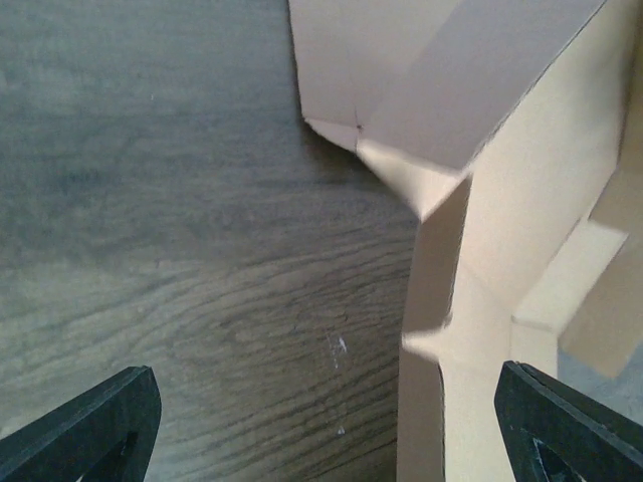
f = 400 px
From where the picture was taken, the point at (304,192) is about 13.6 inches away.
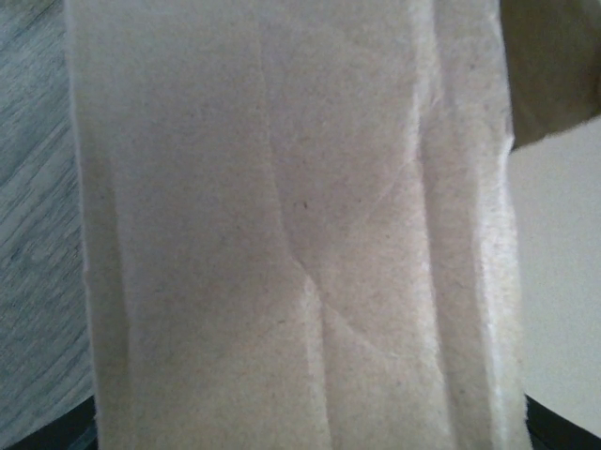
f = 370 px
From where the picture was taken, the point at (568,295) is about 9.4 inches away.
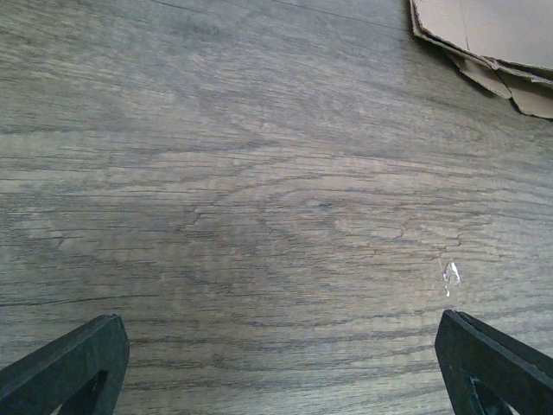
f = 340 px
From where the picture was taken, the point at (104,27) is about 7.9 inches away.
